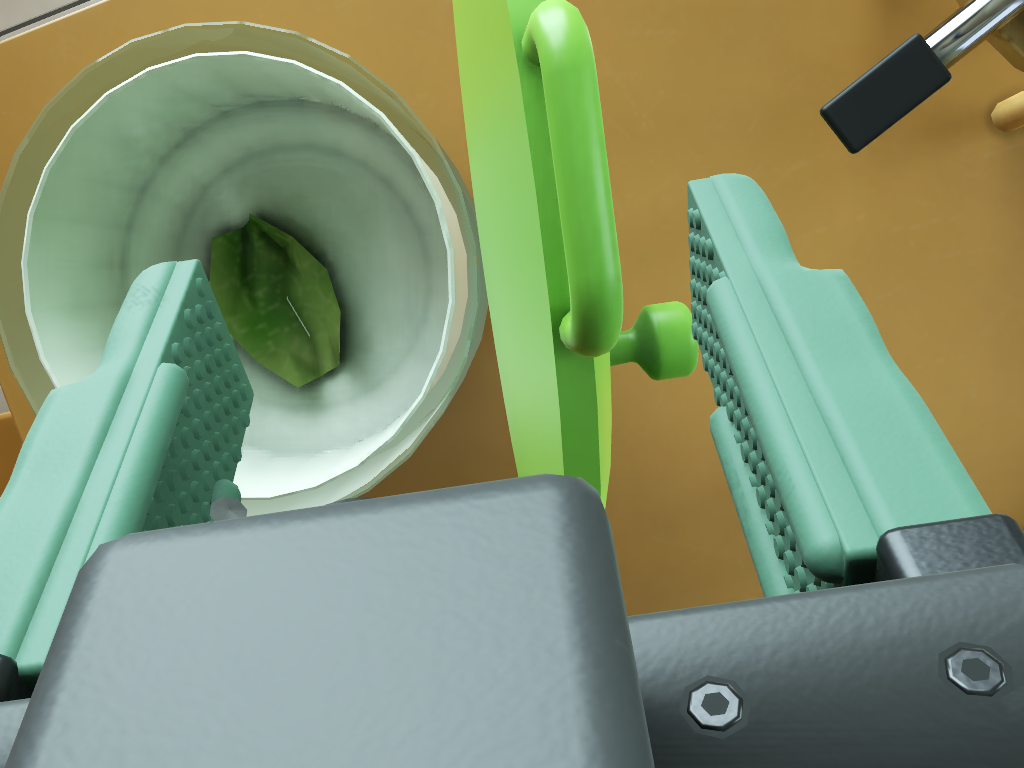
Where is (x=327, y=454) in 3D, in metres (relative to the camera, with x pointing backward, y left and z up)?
(-0.555, 0.105, -0.040)

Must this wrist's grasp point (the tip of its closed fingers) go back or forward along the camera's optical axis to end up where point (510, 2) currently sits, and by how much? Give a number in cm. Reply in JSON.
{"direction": "forward", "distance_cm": 4.8}

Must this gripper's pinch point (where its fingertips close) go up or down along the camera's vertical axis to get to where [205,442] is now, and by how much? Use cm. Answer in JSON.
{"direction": "down", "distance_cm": 2.3}

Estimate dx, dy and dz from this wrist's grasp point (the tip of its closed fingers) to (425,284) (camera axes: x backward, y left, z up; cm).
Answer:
(-42.0, 4.2, 4.4)

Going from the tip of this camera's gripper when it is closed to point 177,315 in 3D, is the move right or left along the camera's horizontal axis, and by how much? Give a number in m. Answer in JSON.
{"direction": "left", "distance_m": 0.038}

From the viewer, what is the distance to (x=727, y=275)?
126 mm

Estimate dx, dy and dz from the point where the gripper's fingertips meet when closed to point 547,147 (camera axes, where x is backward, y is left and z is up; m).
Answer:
(-0.045, -0.016, 0.034)

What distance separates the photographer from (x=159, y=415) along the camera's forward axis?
0.122 meters

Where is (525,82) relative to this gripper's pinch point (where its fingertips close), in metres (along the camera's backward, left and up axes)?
(-0.044, -0.012, 0.048)

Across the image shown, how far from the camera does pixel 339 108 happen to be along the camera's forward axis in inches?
21.64

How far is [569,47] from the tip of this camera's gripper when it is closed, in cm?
5.3

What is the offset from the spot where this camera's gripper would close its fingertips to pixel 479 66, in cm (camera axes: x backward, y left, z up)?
(-14.5, 0.1, 8.4)

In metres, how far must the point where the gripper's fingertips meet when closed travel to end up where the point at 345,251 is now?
0.436

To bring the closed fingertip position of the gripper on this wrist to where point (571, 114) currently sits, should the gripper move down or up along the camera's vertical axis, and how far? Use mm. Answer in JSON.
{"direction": "up", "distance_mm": 34}

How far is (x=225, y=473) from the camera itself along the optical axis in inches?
5.81

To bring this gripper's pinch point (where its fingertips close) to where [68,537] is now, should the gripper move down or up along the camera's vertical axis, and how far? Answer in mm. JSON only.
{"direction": "down", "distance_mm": 31}

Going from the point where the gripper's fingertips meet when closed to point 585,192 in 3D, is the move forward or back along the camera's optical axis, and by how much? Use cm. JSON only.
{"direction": "forward", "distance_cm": 2.0}

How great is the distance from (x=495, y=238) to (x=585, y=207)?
0.544 ft

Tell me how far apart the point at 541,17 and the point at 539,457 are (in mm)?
140

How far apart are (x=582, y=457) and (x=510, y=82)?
0.285 ft
